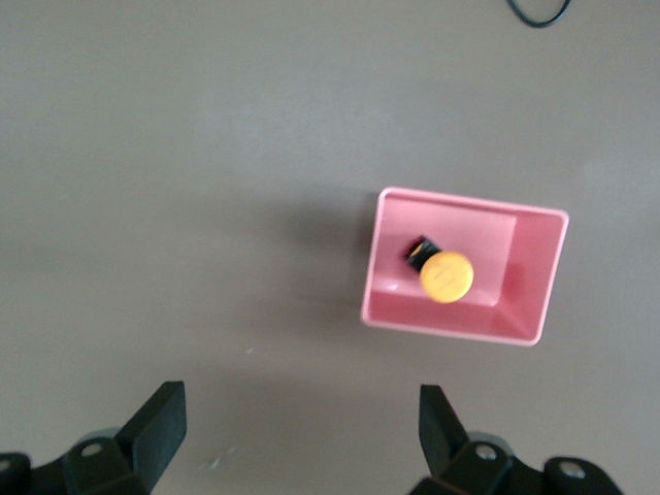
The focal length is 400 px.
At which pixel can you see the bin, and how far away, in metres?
(535,279), 0.333 metres

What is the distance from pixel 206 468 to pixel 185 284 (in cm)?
20.2

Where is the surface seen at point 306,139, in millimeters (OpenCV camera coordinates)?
(-23, -98, 359)

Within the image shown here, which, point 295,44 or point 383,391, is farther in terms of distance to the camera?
point 383,391

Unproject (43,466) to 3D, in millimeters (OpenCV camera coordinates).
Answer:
(-78, 59, 107)

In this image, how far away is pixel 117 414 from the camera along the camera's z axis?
0.41 metres

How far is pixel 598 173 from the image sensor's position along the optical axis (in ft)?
1.19

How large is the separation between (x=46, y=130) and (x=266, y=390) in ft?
1.05

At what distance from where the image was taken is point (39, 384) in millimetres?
405

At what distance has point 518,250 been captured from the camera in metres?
0.36

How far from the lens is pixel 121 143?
1.187 ft

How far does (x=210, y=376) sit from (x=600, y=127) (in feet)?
1.43

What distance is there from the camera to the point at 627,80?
347mm

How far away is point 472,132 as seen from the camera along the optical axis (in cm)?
35.6

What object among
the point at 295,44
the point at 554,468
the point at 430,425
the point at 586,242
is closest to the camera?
the point at 554,468

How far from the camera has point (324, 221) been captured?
1.221 ft

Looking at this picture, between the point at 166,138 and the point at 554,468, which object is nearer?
the point at 554,468

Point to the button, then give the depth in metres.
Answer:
(447,276), 0.300 metres

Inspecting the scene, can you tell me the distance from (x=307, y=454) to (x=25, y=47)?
1.528 ft
